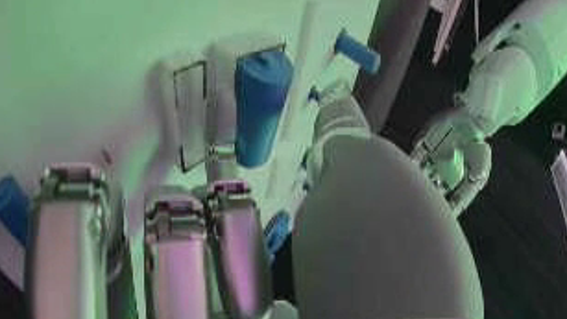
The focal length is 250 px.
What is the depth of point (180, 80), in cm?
11.2
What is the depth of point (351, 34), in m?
0.250
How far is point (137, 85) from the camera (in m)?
0.108
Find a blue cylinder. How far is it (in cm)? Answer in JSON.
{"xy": [263, 80], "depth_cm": 12.6}
